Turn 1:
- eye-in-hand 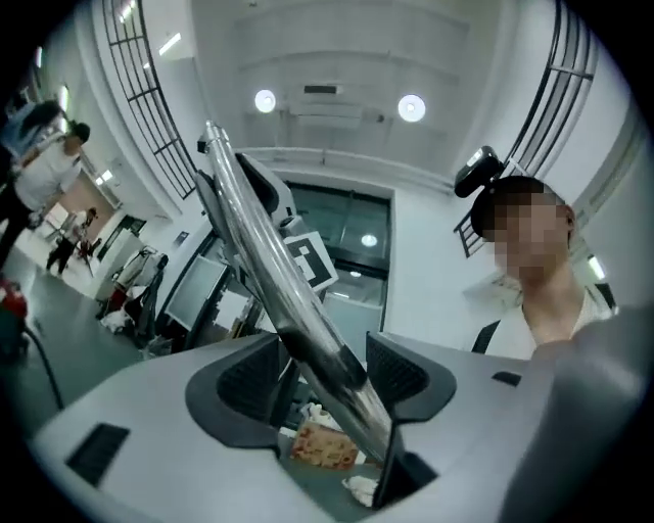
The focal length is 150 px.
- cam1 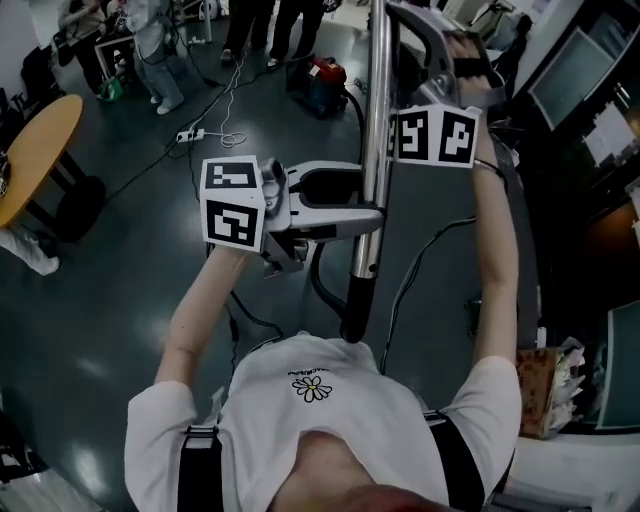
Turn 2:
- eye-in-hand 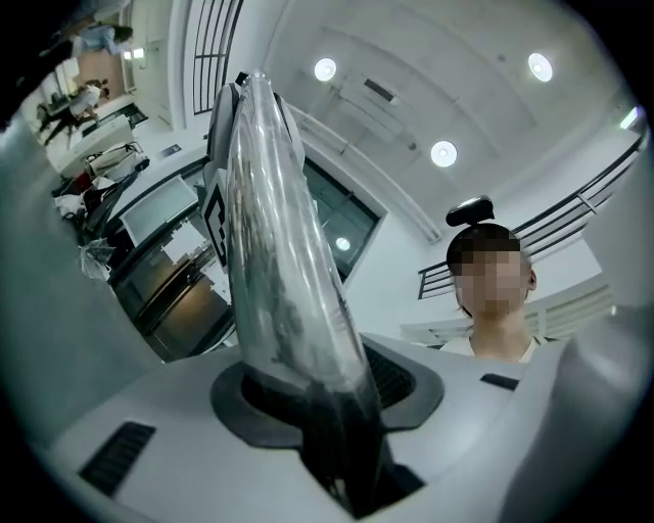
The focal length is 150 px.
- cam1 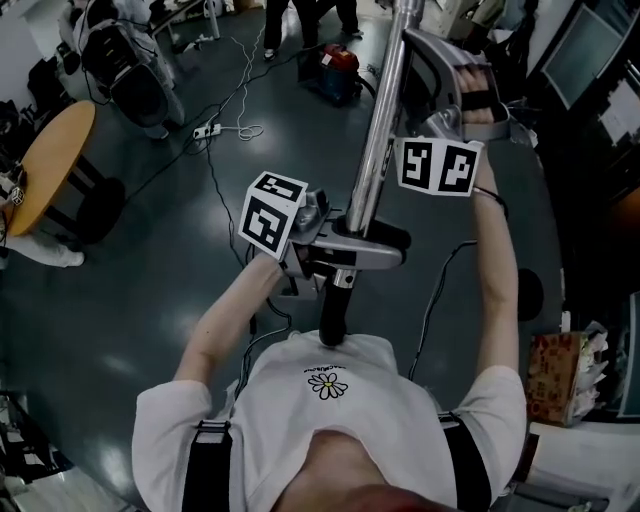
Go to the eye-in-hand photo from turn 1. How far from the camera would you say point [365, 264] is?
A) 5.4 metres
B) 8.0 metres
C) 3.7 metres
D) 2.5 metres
D
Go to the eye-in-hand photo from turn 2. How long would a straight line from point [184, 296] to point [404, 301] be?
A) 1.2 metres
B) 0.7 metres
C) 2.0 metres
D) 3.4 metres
D
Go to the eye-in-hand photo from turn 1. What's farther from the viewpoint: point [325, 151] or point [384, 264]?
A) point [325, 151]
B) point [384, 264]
A
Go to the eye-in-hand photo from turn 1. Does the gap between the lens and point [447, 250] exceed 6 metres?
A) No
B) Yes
A
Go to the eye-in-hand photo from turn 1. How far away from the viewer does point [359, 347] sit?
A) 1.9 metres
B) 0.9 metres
A
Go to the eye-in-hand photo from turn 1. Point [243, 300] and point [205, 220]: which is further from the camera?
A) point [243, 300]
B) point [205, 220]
B
